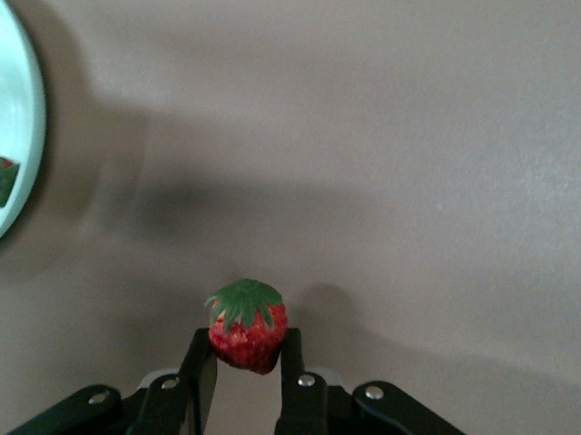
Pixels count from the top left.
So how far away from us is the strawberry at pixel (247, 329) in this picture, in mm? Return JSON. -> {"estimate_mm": 136}
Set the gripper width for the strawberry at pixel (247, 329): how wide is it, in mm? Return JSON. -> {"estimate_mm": 28}
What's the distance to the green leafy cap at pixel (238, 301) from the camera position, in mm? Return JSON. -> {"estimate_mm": 144}
